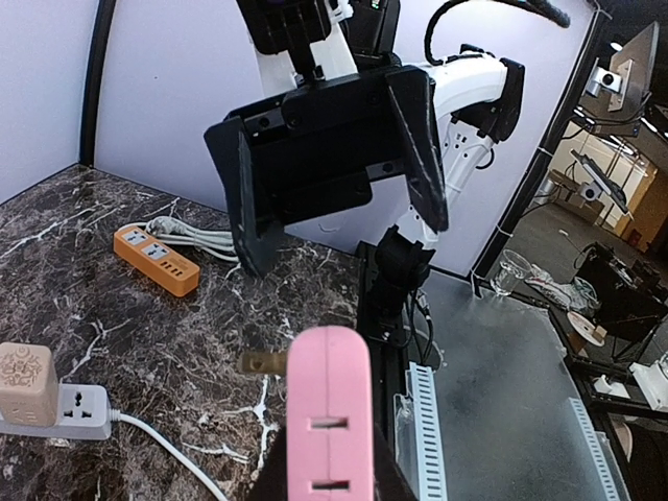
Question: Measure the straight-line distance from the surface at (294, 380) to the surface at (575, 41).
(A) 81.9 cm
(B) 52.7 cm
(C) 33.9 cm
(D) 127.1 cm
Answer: A

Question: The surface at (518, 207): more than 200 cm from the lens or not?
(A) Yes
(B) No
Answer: B

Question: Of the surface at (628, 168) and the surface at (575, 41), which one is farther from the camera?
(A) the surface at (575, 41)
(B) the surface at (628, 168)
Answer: B

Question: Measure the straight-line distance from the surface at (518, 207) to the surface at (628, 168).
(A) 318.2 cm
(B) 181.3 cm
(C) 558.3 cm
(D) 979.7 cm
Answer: C

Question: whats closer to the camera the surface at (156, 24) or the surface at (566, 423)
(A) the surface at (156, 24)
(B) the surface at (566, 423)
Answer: B

